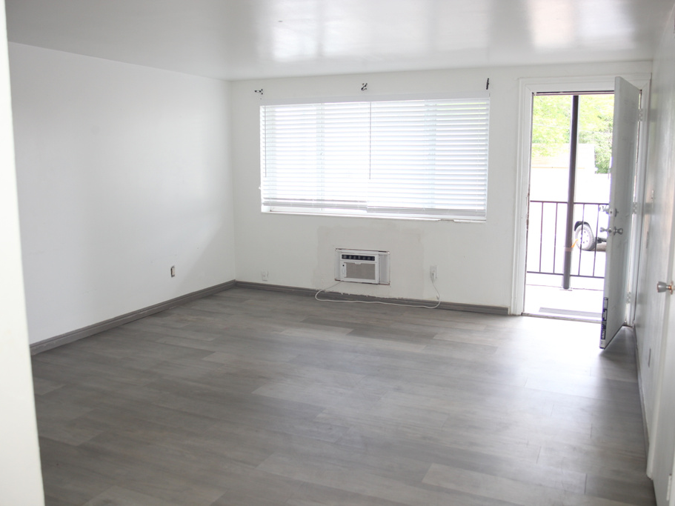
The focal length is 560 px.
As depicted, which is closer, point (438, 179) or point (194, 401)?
point (194, 401)

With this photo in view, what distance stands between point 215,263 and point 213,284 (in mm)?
236

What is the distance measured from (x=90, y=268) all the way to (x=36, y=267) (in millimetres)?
496

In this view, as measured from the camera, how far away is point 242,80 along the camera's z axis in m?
6.06

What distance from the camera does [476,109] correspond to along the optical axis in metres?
5.22

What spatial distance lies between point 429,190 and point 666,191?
297 centimetres

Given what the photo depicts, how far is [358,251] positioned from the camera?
581 cm

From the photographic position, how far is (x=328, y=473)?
8.47 feet

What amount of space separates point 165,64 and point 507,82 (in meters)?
3.03

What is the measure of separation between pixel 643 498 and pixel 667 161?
1.55 m

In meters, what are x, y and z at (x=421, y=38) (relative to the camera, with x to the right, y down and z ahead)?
(0.57, -1.46, 3.83)

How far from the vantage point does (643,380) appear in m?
3.35

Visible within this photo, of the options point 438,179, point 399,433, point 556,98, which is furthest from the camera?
point 556,98

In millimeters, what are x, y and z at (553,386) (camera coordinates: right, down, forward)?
(1389, 856, 3597)

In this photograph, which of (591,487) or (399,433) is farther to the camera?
(399,433)

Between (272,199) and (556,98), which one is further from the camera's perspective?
(556,98)

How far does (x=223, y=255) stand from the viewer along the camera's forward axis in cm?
626

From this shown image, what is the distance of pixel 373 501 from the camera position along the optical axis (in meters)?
2.36

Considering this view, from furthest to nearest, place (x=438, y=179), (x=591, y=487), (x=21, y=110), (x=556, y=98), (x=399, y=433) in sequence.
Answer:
1. (x=556, y=98)
2. (x=438, y=179)
3. (x=21, y=110)
4. (x=399, y=433)
5. (x=591, y=487)

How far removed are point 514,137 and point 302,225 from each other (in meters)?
2.33

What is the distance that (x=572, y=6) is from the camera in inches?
115

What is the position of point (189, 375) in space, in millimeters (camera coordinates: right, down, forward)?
(-998, 824, 3781)

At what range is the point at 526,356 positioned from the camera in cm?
415
